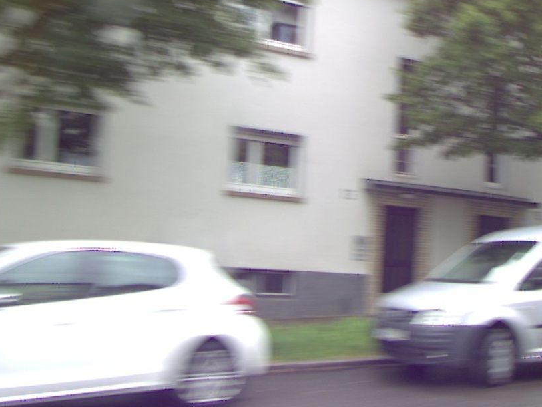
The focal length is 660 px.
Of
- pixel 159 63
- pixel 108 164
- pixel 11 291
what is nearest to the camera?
pixel 11 291

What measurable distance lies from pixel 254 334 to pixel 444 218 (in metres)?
9.08

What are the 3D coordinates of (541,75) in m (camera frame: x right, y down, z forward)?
(4.29, -1.94, 10.26)

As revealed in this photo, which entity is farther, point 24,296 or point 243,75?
point 243,75

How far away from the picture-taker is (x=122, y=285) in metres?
5.70

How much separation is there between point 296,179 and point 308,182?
245 mm

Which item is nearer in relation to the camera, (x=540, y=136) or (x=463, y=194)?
(x=540, y=136)

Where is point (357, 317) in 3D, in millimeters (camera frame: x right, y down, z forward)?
(1439, 1812, 10776)

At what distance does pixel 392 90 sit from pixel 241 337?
30.1 feet

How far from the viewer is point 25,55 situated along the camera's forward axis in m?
8.48

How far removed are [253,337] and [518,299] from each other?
126 inches

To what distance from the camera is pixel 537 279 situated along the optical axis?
23.9 ft

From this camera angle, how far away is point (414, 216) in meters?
14.1

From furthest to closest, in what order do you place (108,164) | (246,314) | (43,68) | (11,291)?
(108,164) → (43,68) → (246,314) → (11,291)

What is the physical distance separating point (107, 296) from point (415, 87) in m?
7.18

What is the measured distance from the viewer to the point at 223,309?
5.98 m

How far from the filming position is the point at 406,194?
13.9 meters

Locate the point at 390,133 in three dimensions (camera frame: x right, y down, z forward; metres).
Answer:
(2.54, -1.42, 13.88)

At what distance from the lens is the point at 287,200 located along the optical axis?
13023mm

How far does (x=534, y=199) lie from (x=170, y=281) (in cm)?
1116

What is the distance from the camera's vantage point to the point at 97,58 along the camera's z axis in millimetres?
8550

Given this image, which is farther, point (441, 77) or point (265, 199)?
point (265, 199)

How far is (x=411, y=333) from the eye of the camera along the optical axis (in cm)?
717
